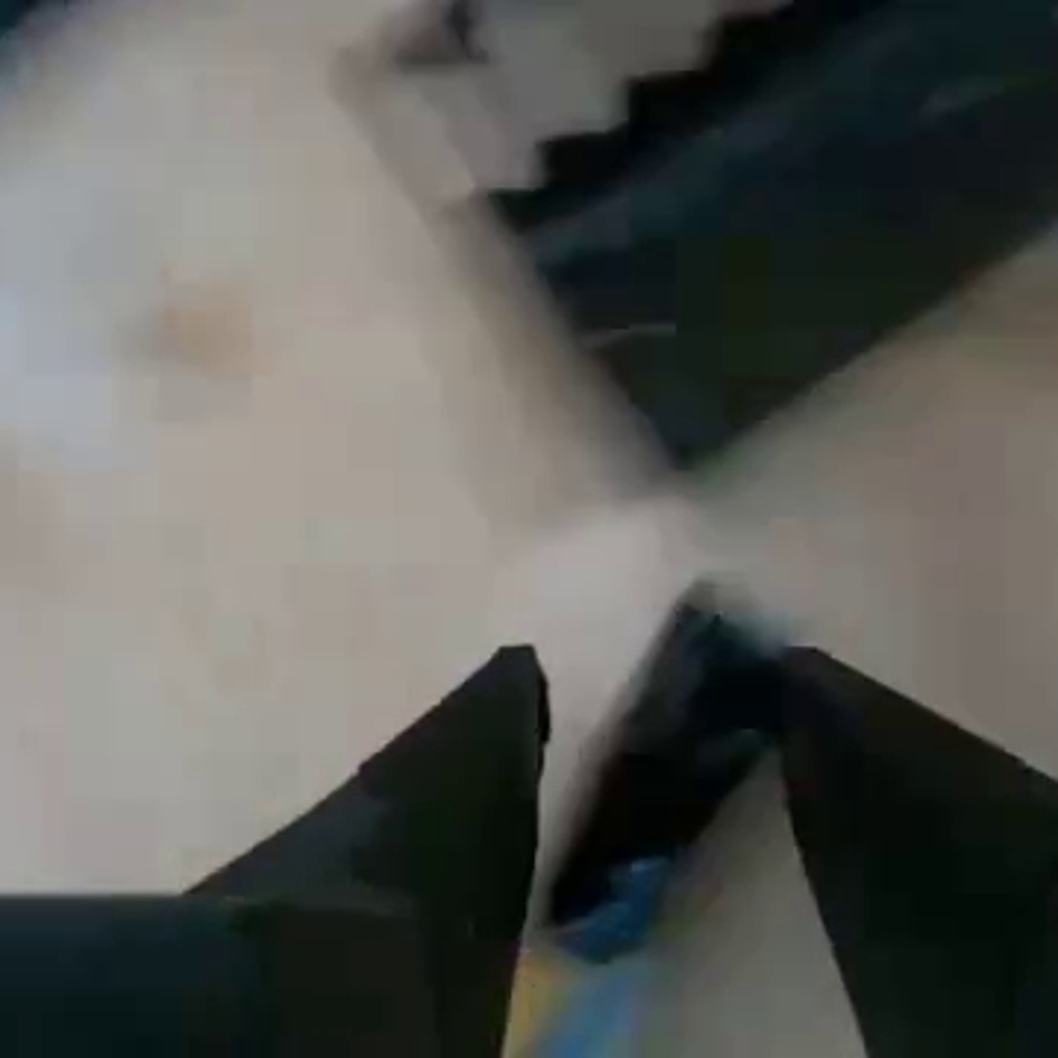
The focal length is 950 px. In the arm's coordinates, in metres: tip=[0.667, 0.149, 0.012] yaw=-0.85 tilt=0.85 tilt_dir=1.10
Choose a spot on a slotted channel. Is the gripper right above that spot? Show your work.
Slotted channel: at (818, 177)
Where the gripper would land: (672, 696)
Gap right in the image ≈ 0.024 m
Gap up in the image ≈ 0.060 m
Image right, in the arm's axes = (cos(yaw), sin(yaw)) = (cos(-0.85), sin(-0.85)) = (0.660, -0.751)
Image up, in the arm's axes = (-sin(yaw), cos(yaw)) = (0.751, 0.660)
Move = gap right · image right + gap up · image up = 0.024 · (0.660, -0.751) + 0.060 · (0.751, 0.660) = (0.061, 0.022) m
Goal = tip + move = (0.667, 0.149) + (0.061, 0.022) = (0.728, 0.171) m
Length of the move = √(0.061² + 0.022²) = 0.065 m
Lined up (within 0.02 m)? 0.065 ≥ 0.02, so no
